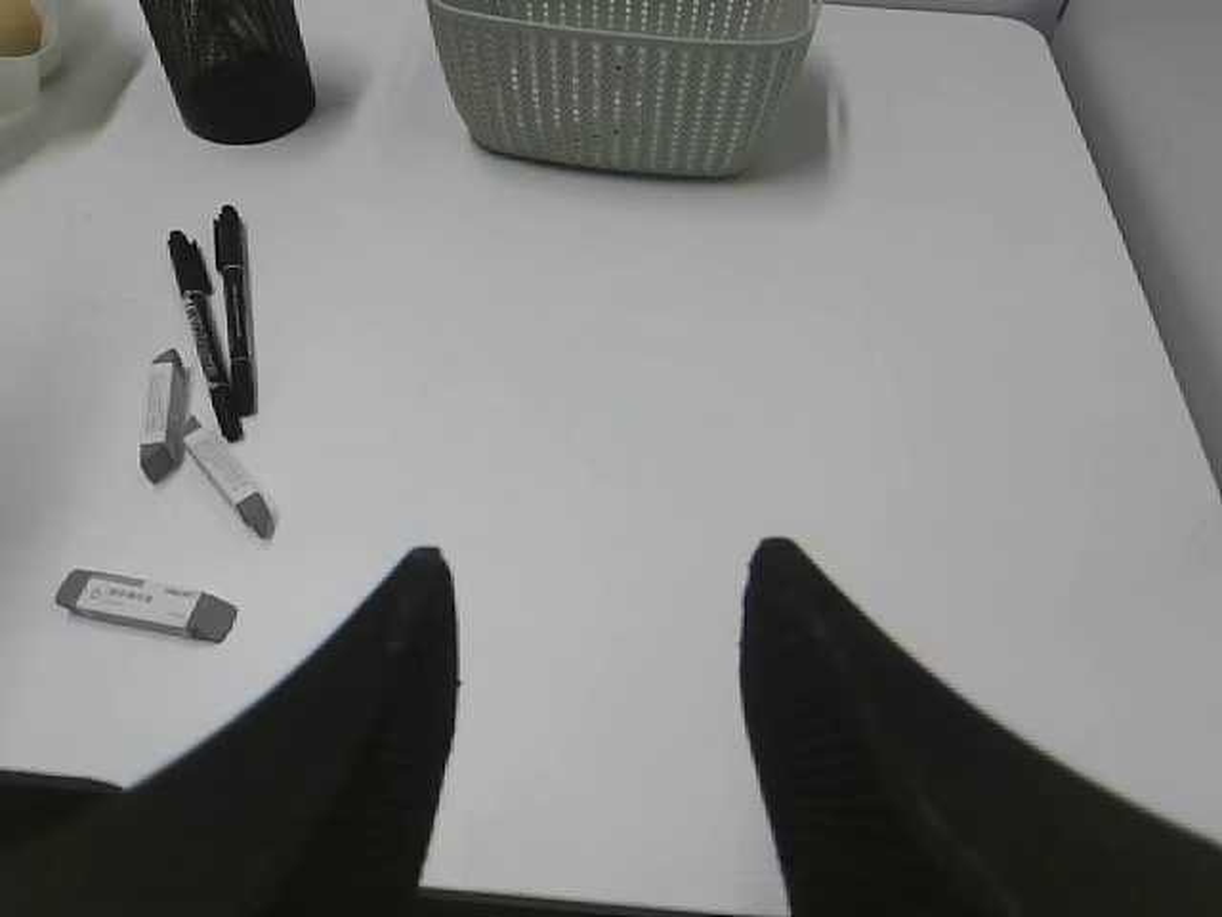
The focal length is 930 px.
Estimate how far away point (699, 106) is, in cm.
47.5
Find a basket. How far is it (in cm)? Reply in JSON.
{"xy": [621, 77], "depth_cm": 46.5}
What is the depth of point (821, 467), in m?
0.406
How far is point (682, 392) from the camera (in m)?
0.429
